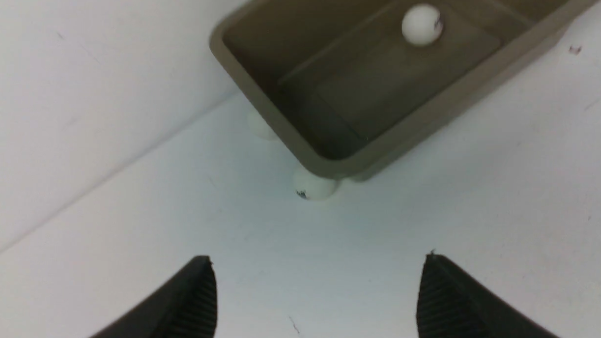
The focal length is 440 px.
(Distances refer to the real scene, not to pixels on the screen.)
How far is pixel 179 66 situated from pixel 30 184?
192mm

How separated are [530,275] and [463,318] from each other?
28.6cm

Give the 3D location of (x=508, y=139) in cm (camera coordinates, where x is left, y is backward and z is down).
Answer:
(-18.4, -39.3, -2.6)

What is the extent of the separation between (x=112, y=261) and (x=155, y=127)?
0.147m

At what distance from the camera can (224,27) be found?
432 millimetres

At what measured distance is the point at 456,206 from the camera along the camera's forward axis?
37.6cm

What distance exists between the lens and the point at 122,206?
48.2cm

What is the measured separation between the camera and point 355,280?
1.215 feet

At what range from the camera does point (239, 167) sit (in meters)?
0.463

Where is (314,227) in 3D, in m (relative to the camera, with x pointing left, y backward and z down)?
(-0.013, -0.405, 0.054)

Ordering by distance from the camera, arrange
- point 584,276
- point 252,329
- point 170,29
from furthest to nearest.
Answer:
1. point 170,29
2. point 252,329
3. point 584,276

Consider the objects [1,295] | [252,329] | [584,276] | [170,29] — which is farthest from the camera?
[1,295]

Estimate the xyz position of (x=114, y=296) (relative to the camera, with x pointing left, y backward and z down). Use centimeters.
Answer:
(17.9, -43.1, 12.4)

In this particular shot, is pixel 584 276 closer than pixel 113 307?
Yes

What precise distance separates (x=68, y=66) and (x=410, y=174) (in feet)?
1.041

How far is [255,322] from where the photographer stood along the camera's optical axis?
1.240 feet

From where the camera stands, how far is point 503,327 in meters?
0.080

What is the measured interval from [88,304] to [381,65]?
0.382 meters

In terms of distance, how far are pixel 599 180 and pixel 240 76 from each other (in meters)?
0.310

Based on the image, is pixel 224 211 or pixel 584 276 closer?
pixel 584 276

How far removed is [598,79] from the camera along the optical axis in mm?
397

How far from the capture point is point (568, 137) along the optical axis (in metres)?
0.378

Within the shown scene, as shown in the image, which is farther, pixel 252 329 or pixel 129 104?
pixel 129 104
